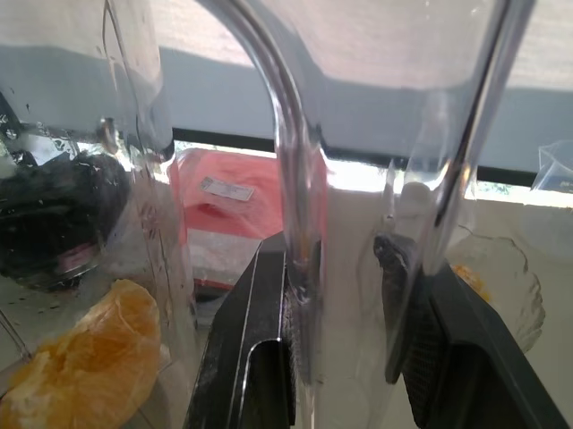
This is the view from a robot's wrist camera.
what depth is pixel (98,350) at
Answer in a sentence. It's about 11.6 centimetres away.
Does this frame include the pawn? No.
